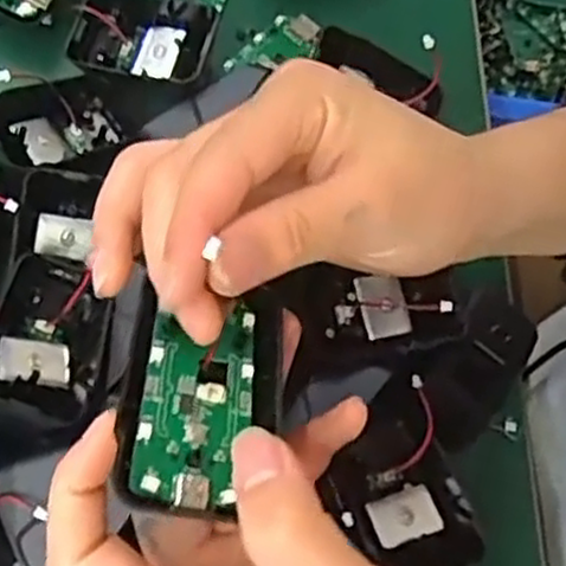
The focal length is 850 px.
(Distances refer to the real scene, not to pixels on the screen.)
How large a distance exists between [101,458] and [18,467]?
0.113 m

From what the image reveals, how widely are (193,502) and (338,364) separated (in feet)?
0.474

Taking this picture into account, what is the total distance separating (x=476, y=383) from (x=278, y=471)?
0.180m

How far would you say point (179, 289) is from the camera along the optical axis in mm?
214

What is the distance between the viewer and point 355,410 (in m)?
0.257

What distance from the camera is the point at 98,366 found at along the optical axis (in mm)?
328

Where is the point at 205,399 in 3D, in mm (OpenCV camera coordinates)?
(-22, 32, 236)

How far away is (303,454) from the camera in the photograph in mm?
262

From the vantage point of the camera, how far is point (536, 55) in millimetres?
781

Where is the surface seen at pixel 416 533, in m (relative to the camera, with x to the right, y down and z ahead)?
(0.053, 0.100, 0.358)

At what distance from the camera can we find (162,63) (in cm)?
39.0

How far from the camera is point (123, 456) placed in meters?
0.221

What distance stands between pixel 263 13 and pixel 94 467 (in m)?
0.280

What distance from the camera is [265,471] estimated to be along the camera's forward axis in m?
0.218

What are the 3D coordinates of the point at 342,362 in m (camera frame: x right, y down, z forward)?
(0.024, 0.033, 0.358)

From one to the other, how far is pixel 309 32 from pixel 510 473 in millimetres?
234

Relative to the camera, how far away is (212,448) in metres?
0.233
